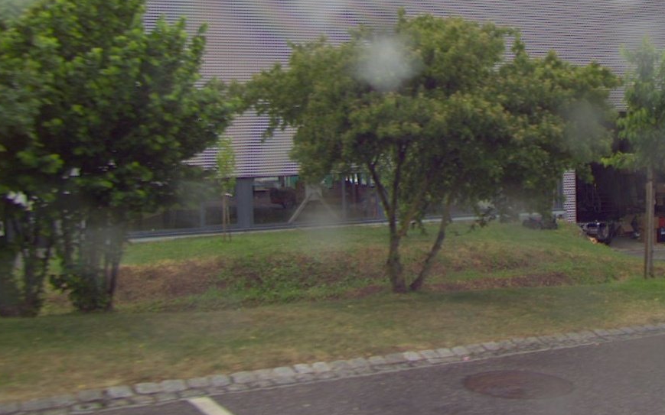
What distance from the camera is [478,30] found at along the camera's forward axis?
25.8 ft

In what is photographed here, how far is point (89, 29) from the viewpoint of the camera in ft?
25.8

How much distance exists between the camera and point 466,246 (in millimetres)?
16647

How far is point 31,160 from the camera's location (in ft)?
24.4

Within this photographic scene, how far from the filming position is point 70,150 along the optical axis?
26.4ft

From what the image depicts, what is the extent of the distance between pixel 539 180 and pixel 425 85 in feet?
8.40

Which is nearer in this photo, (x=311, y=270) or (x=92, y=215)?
(x=92, y=215)

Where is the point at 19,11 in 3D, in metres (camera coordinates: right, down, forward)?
(-2.92, -1.77, 7.35)

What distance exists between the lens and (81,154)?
27.2 ft

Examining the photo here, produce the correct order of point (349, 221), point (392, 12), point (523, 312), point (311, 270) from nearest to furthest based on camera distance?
point (523, 312) < point (392, 12) < point (311, 270) < point (349, 221)

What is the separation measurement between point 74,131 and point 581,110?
523 cm

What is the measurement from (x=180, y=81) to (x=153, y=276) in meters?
7.73

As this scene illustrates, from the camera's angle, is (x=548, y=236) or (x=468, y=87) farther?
(x=548, y=236)

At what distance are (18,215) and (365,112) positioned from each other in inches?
163

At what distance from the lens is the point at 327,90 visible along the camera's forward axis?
8.50 m

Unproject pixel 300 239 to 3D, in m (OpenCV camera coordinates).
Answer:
(-0.65, 0.65, 16.15)

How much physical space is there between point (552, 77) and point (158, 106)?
13.8 feet

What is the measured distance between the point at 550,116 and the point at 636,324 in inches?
92.6

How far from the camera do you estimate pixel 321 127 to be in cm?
861

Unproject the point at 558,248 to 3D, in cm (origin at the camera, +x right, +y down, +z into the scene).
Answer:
(532, 94, 1735)

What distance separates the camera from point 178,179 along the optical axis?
8779 millimetres

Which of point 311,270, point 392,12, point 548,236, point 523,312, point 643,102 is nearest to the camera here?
point 523,312

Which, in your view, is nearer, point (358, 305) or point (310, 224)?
point (358, 305)
